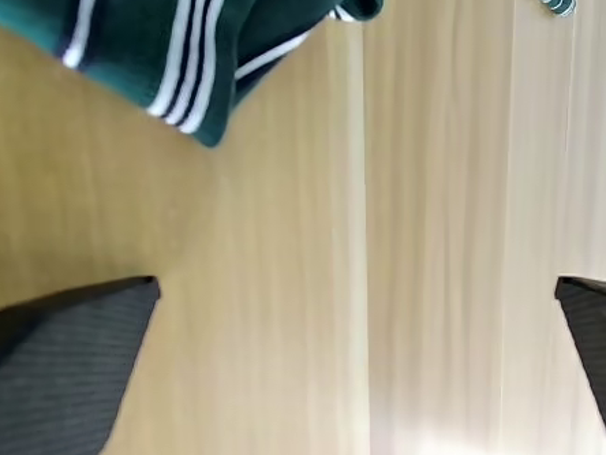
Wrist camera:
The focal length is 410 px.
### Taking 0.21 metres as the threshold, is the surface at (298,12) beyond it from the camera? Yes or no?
no

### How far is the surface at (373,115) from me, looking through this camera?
16.0 centimetres from the camera.

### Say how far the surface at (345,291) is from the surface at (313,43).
I'd say 8.5 centimetres.

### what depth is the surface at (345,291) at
Somewhere near 15.3 centimetres.

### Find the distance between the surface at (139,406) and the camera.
The camera is 10.1 centimetres from the surface at (139,406).

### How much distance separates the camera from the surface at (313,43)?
The camera is 13.5 centimetres from the surface at (313,43).

